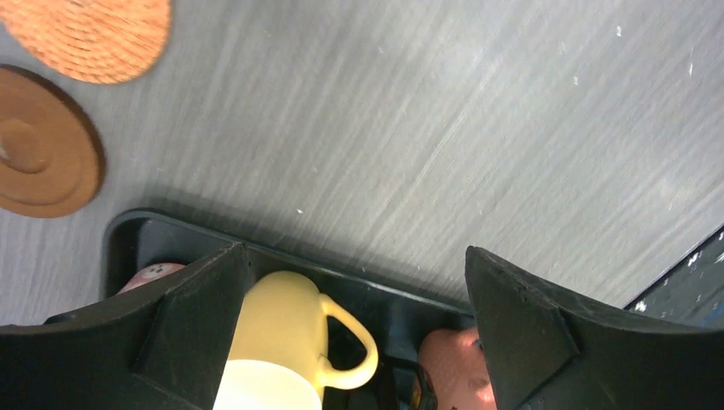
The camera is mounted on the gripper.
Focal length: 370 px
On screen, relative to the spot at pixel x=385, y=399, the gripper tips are higher.
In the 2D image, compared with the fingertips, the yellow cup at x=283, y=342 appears lower.
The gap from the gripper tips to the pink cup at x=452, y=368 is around 180 mm.
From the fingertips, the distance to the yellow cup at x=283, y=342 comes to 115 mm.
